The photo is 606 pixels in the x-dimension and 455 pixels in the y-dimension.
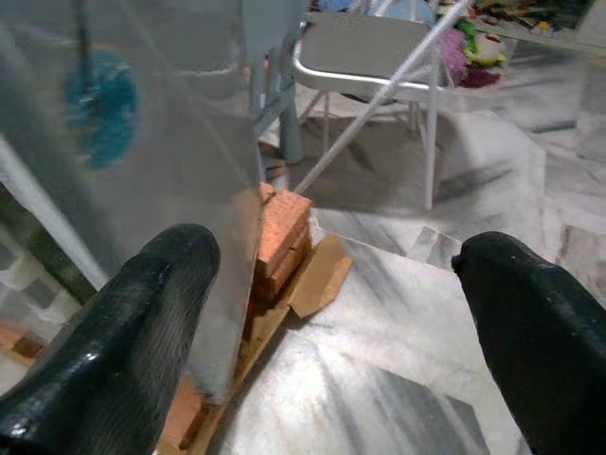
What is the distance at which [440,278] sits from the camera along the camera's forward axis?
995 mm

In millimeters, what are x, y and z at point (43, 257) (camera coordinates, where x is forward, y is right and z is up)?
(358, -247, -34)

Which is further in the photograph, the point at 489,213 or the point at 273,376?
the point at 489,213

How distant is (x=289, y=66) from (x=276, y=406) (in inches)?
32.25

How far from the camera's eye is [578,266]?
1.026 m

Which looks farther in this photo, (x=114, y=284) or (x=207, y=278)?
(x=207, y=278)

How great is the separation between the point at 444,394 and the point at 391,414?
127 millimetres

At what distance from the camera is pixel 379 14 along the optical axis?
1.101m

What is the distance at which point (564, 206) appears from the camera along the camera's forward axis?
1170mm

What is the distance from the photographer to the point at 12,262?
0.332m

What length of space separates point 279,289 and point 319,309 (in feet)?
0.365

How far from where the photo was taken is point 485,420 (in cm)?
78.4

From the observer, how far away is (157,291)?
2.68 inches

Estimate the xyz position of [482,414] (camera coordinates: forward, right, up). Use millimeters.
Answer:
(790, 373, -403)

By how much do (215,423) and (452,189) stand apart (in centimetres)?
93.9

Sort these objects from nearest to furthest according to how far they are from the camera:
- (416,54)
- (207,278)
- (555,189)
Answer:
(207,278) < (416,54) < (555,189)

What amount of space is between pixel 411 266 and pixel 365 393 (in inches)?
14.05

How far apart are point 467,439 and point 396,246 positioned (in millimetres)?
479

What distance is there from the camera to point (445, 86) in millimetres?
885

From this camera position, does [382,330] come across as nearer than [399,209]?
Yes

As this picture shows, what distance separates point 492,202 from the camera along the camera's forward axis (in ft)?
3.854

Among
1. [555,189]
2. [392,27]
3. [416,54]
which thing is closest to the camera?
[416,54]

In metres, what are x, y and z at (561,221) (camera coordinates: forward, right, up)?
(1.131, 0.771, 0.001)
